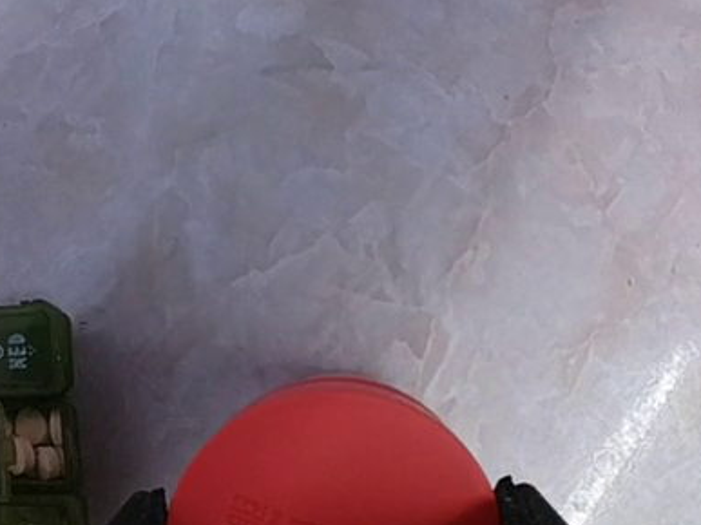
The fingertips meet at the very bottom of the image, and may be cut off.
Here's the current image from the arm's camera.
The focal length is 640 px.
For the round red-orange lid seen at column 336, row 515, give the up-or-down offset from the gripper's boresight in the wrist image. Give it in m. Up: 0.010 meters.
